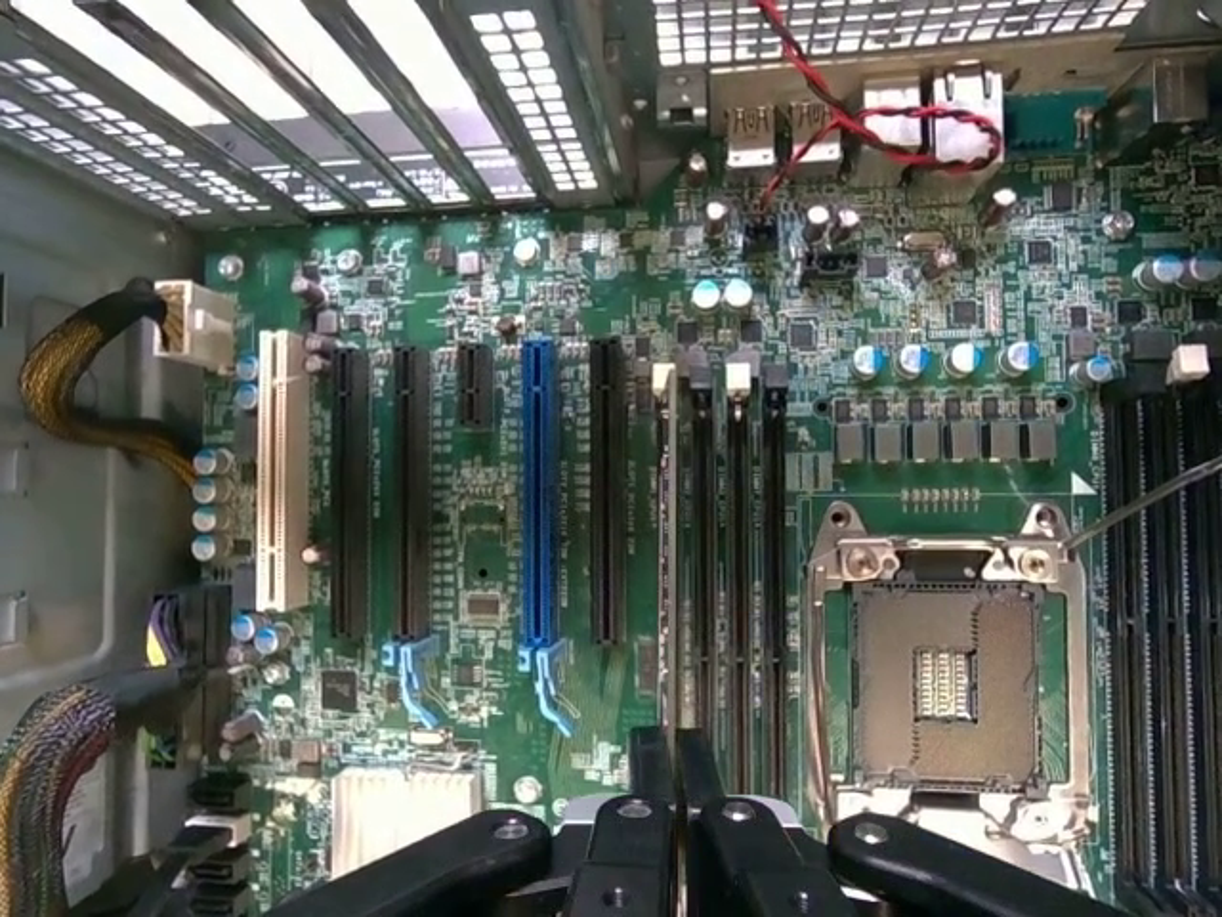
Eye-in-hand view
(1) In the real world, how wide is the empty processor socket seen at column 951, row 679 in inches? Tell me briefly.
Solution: Around 1.9 in, I'd say.
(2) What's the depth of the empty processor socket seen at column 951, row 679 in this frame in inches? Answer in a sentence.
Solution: It's 8.4 in away.
